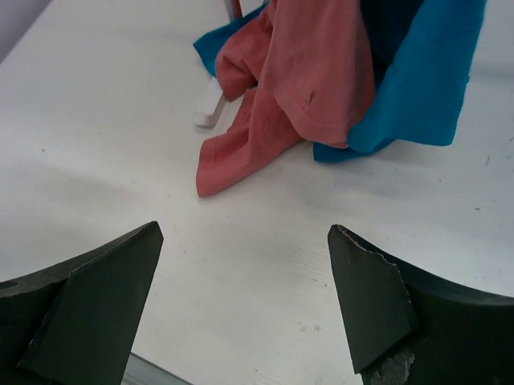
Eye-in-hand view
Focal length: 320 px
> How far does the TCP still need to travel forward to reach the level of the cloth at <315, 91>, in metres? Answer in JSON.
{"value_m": 0.133}
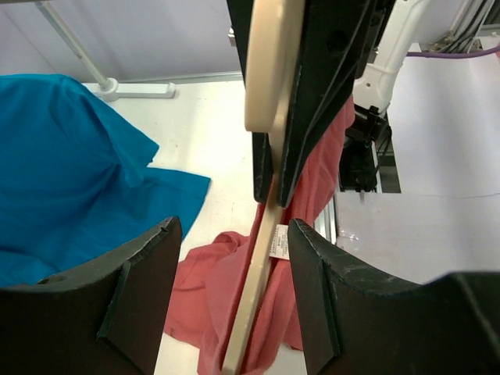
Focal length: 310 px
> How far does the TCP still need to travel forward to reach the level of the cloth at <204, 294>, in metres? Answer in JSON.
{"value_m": 0.119}
